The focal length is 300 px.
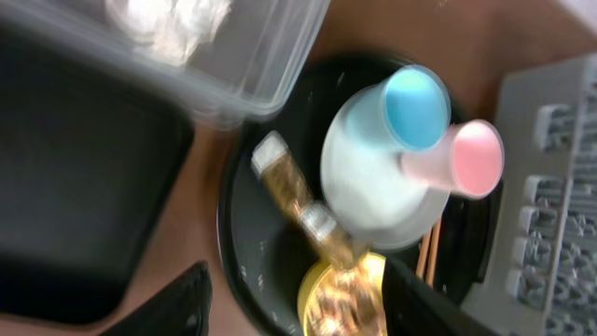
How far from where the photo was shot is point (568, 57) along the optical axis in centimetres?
53.8

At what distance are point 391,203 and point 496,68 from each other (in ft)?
0.944

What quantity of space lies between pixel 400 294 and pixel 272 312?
10.56 inches

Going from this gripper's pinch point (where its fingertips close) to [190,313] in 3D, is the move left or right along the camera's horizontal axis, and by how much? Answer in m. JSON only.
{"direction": "left", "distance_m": 0.027}

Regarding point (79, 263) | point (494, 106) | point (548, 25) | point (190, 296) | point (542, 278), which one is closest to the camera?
point (190, 296)

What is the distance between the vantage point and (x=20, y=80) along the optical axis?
242mm

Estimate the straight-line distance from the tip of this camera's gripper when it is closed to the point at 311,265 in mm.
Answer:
252

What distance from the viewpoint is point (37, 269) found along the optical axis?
0.805ft

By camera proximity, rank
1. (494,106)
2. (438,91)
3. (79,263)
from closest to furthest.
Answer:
1. (79,263)
2. (438,91)
3. (494,106)

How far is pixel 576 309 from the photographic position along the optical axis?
327 mm

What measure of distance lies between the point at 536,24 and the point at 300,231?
534 mm

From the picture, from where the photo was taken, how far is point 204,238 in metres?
0.298

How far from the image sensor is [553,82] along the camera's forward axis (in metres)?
0.399

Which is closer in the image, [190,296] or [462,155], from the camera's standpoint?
[190,296]

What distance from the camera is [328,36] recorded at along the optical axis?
353 millimetres

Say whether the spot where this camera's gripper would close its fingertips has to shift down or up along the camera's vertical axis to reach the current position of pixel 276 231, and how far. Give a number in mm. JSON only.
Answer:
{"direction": "down", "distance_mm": 32}

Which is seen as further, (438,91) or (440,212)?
(440,212)

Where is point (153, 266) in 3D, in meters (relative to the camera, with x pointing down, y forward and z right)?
(0.091, 0.281, -0.136)

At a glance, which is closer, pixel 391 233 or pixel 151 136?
pixel 151 136

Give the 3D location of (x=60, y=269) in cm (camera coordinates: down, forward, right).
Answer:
(8.4, 25.1, -20.0)

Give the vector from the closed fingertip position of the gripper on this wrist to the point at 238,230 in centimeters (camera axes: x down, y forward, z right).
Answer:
(2.8, 21.0, -6.0)

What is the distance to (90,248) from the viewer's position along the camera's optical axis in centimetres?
25.9

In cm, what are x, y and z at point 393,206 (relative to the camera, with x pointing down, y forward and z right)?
(4.7, 37.9, 11.8)

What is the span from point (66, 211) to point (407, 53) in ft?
1.355

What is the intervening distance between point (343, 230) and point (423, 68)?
0.262 metres

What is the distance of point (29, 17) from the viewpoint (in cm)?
24.2

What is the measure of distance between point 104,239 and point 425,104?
32.3 cm
